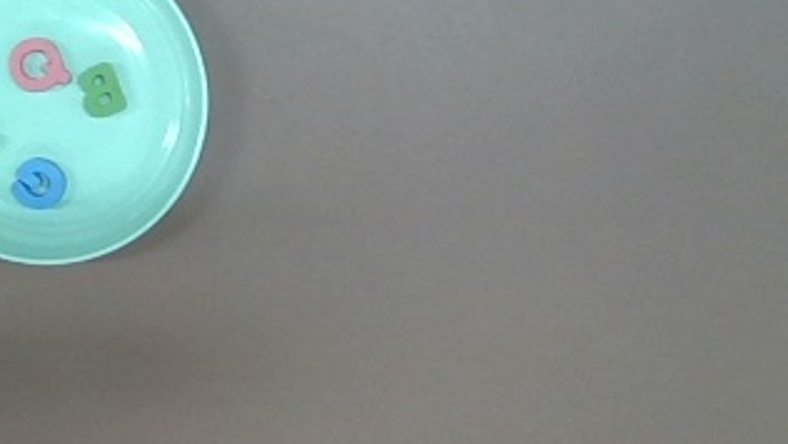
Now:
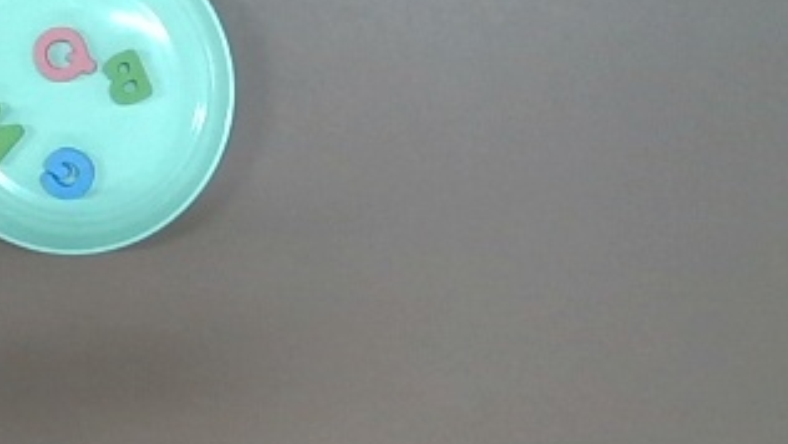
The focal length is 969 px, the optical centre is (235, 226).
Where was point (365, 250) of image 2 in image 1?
[333, 268]
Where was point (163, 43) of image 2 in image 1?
[138, 57]
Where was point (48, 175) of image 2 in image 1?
[20, 185]
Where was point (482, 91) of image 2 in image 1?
[453, 114]
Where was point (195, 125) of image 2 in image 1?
[168, 140]
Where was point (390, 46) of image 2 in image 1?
[364, 67]
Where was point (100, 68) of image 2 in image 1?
[75, 80]
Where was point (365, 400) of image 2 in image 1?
[329, 416]
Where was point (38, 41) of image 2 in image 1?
[14, 50]
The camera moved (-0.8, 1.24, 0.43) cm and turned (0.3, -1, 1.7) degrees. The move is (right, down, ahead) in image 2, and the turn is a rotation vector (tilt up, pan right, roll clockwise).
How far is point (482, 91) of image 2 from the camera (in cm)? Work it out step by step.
Same point in image 1: (453, 114)
Lens distortion: small
With the camera's turn undone = (453, 114) rotated by (-0.3, 1, -1.7) degrees = (467, 112)
Disparity in y = 112 - 91 = 21 px
Pixels from centre = 112 - 226 = -114 px
Depth = (focal length * move down - pixels from centre * move ahead) / disparity = (969 * 1.24 - (-114) * 0.43) / 21 = (1201.56 - (-49.02)) / 21 = 1250.58 / 21 = 59.6 cm
